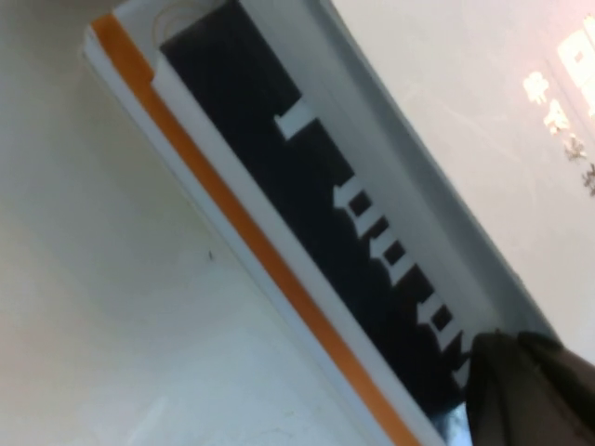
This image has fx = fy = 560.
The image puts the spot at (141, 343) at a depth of 16.2 cm.
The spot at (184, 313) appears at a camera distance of 16.7 cm.
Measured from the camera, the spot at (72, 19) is 16.3 cm away.
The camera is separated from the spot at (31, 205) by 15.5 cm.
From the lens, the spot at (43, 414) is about 15.0 cm away.
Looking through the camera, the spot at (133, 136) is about 16.7 cm away.
